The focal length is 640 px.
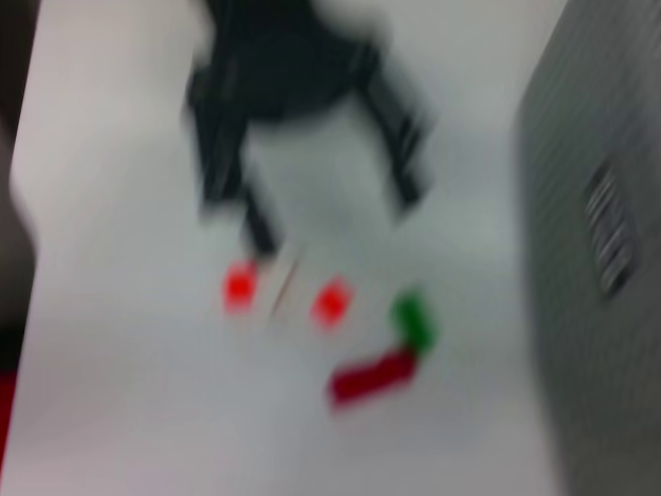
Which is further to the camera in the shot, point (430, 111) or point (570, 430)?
point (430, 111)

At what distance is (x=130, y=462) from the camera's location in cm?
33.8

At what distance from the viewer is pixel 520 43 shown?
0.50 m

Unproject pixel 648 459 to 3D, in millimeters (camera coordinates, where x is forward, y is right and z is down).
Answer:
(248, 123, 82)

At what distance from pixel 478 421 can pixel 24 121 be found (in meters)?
0.34

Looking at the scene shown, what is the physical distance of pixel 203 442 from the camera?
34.6 cm

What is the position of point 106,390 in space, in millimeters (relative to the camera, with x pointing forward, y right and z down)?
(353, -122, 78)

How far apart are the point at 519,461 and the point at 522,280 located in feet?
0.35

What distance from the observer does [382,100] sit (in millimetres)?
308

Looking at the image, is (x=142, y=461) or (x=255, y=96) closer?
(x=255, y=96)

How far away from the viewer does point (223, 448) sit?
13.60 inches

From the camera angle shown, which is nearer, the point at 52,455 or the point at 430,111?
the point at 52,455

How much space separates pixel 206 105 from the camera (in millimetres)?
286

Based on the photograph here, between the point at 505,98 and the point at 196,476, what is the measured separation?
0.33 m

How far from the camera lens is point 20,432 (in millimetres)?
339

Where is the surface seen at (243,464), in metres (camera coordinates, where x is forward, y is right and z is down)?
(0.343, -0.046, 0.116)

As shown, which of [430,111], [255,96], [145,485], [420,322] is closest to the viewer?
[255,96]

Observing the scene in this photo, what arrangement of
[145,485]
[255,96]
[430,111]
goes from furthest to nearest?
[430,111], [145,485], [255,96]

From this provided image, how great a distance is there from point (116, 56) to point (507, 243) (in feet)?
0.98

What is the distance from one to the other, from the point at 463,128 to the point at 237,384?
0.24m

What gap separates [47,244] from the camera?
0.39 metres

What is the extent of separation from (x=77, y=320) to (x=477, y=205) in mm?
260

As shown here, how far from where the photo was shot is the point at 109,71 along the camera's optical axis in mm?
449
